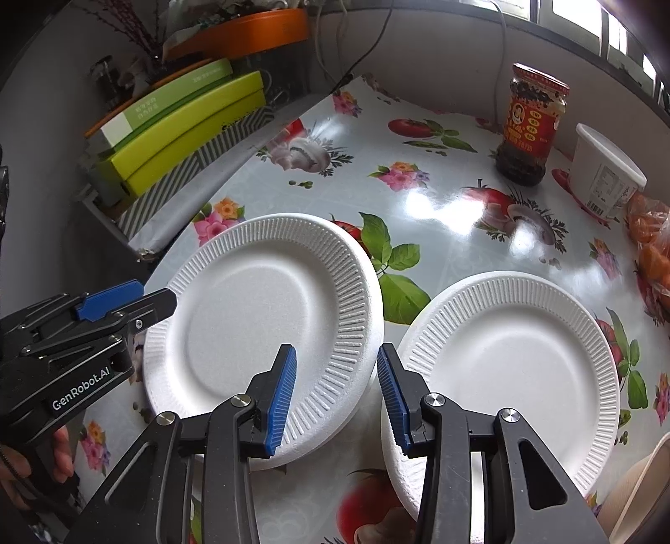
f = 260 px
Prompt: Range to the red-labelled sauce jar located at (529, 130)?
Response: 16.7 centimeters

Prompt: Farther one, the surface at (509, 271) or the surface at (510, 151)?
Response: The surface at (510, 151)

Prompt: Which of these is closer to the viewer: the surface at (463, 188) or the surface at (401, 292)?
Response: The surface at (401, 292)

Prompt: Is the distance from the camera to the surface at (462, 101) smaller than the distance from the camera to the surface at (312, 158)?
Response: No

